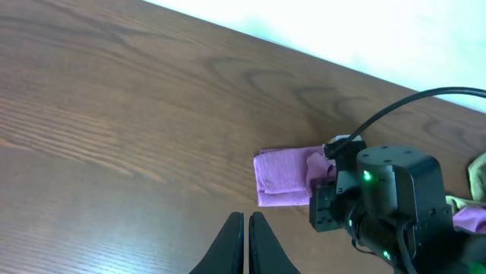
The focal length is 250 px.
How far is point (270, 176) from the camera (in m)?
0.436
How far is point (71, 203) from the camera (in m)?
0.391
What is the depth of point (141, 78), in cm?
47.0
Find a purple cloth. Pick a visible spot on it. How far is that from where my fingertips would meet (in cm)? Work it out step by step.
Where the fingertips would meet: at (242, 224), depth ≈ 9.5 cm
Purple cloth: at (287, 167), depth ≈ 44.6 cm
Ahead = object depth - fingertip depth = 44.6 - 9.5 = 35.1 cm
Right of the fingertips ≈ 7.7 cm
Down from the fingertips ≈ 2.0 cm
Distance = sqrt(ahead^2 + right^2 + down^2) = sqrt(35.1^2 + 7.7^2 + 2.0^2) = 36.0 cm
